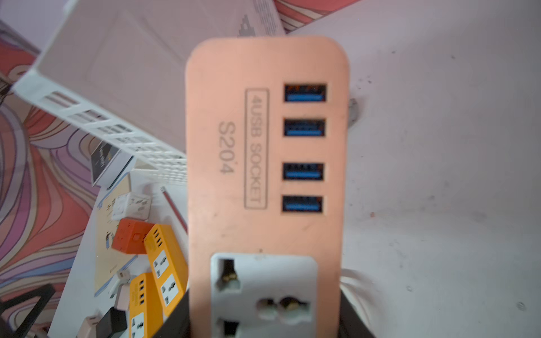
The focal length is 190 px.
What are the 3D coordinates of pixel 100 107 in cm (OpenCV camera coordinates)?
(-12.2, -4.3, 14.2)

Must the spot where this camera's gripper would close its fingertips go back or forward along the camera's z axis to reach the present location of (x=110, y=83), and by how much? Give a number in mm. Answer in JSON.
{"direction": "forward", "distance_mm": 47}

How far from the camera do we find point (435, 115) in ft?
0.815

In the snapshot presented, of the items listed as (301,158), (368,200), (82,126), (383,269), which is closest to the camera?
(301,158)

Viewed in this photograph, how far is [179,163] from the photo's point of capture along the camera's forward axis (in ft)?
0.814

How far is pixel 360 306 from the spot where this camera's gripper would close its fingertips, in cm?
18.6

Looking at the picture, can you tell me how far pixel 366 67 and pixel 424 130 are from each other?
139mm

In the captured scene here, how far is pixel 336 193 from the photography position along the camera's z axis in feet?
0.204

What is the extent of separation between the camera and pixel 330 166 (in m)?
0.061

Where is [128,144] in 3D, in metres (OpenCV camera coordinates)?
(-0.154, -0.026, 0.218)

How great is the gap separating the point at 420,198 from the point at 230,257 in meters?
0.257

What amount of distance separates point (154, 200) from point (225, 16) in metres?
0.403

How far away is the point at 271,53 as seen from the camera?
62 mm

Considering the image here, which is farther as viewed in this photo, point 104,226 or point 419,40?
point 104,226

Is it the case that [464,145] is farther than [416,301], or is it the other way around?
[464,145]

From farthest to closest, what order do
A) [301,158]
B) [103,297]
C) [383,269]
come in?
[103,297] > [383,269] > [301,158]

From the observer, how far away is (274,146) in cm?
6.1

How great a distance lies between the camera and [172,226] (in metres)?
0.407

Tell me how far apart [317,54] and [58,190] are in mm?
858

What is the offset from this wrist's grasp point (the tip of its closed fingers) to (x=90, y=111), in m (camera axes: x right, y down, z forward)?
(-0.141, -0.094, 0.060)

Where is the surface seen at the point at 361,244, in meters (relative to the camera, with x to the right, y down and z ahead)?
(0.124, 0.088, 0.235)

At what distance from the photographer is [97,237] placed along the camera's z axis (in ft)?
1.729

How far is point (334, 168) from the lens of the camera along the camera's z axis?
62 mm

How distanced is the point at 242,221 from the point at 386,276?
0.232 meters

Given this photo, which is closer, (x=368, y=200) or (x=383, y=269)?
(x=383, y=269)

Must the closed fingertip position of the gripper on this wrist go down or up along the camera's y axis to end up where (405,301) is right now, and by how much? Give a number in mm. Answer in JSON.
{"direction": "down", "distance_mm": 80}

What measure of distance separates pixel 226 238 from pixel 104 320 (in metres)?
0.500
